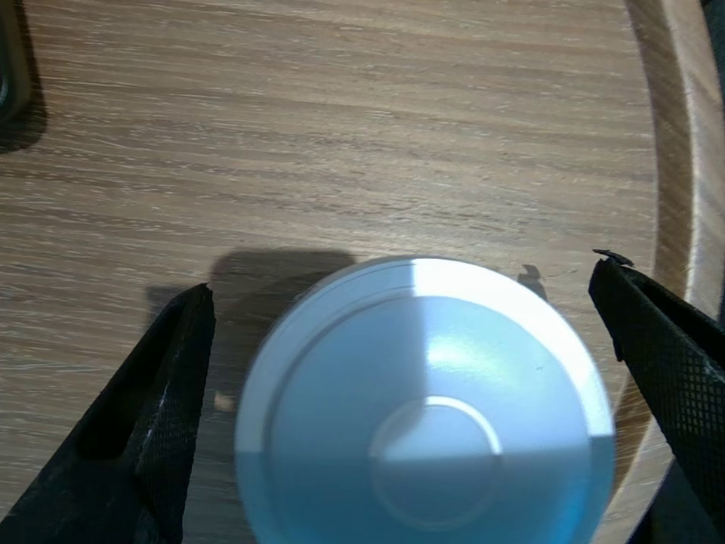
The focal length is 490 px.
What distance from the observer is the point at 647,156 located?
167mm

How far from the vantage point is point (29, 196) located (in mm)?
150

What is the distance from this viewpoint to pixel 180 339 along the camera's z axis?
0.078 m

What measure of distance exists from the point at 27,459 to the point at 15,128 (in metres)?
0.109

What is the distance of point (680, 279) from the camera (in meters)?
0.158

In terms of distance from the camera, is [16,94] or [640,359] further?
[16,94]

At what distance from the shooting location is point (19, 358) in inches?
5.87

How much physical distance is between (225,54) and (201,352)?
0.112 m

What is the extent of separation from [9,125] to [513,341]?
0.165 metres

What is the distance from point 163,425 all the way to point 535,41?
16.5 cm

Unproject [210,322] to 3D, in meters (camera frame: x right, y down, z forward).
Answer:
(-0.031, 0.010, 0.095)

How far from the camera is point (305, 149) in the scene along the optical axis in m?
0.157

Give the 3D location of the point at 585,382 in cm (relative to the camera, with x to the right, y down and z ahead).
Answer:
(4.4, 2.2, 10.0)

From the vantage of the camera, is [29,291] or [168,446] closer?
[168,446]

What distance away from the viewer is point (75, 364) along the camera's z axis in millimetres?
151

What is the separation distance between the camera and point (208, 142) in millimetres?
155

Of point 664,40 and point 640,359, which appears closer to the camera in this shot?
point 640,359

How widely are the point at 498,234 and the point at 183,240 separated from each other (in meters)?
0.102

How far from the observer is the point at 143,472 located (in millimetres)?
61

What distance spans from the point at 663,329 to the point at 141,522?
0.084 metres

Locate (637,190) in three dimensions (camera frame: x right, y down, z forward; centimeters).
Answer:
(8.9, -2.7, 16.6)
